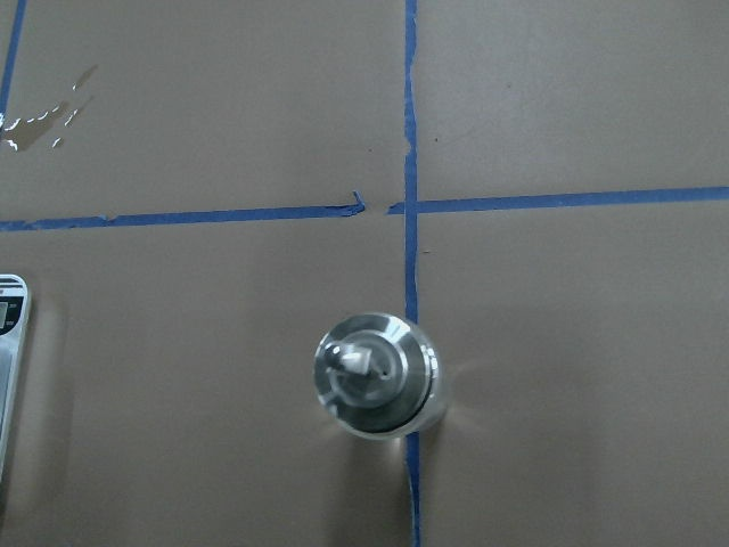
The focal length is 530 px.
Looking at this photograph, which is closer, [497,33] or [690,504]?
[690,504]

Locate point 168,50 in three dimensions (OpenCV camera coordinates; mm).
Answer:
(-185, -207, 492)

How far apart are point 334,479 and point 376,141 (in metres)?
0.27

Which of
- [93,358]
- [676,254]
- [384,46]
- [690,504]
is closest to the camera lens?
[690,504]

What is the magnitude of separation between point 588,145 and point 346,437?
0.29 m

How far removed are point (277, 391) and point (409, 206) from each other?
17.6cm

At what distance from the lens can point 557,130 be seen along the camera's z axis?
415mm

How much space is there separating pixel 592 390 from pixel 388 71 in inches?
11.87

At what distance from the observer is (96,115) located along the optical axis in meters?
0.49

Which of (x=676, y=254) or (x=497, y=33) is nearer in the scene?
(x=676, y=254)

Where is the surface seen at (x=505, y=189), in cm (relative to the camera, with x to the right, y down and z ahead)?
(10.8, -6.4, 41.0)

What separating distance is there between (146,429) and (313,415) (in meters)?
0.13

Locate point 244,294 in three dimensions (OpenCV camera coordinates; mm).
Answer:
(-97, 18, 422)

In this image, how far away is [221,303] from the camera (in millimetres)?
423

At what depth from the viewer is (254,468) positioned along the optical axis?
1.271ft

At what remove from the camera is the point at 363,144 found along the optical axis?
438 millimetres

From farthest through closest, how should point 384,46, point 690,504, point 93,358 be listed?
point 384,46 → point 93,358 → point 690,504

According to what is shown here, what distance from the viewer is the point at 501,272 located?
0.40m

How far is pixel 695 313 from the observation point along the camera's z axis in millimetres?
368

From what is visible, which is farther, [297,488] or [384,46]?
[384,46]

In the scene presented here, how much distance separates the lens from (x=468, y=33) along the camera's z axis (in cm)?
44.8

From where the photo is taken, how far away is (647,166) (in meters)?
0.40

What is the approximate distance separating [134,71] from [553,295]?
421 millimetres
